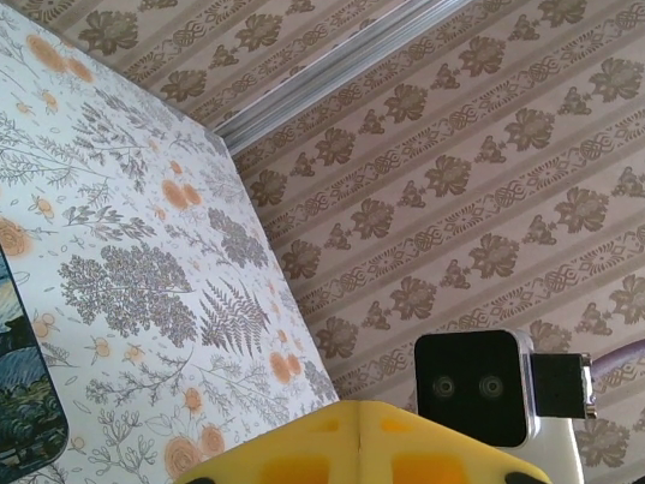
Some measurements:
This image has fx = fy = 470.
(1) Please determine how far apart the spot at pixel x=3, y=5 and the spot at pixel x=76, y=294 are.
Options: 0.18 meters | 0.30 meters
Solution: 0.30 meters
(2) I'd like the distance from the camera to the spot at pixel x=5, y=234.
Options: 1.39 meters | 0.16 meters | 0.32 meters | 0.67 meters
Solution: 0.32 meters
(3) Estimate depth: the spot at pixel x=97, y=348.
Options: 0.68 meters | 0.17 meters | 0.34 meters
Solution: 0.34 meters
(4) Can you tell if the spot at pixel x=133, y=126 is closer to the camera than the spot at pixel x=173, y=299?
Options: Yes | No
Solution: No
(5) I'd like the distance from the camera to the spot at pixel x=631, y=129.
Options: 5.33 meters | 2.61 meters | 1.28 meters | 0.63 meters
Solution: 0.63 meters
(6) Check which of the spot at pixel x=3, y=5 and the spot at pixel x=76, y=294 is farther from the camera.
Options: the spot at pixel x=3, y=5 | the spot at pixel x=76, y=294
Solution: the spot at pixel x=3, y=5
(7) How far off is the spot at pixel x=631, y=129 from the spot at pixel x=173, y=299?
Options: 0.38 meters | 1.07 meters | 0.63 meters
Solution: 0.63 meters
